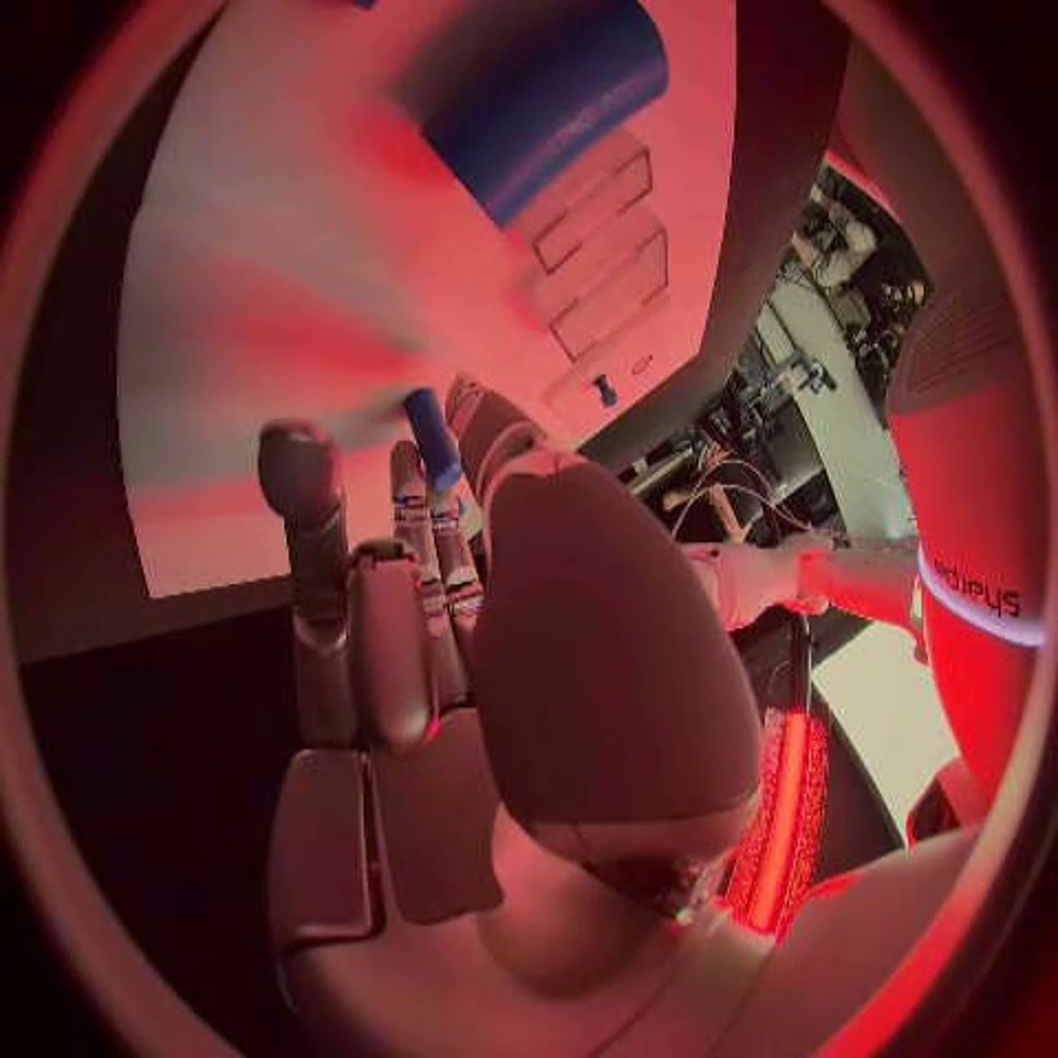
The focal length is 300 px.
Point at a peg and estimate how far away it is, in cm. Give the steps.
Location: (430, 437)
Edges: (417, 392), (450, 487)
Span in pixels = √((450 - 417)² + (487 - 392)²) = 101 px
Physical span ≈ 4.1 cm
Distance = focal length × physical span / span in pixels = 300 × 4.1 / 101 = 12.2 cm
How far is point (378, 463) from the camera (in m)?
0.17
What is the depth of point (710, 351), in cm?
31.7
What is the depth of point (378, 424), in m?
0.14
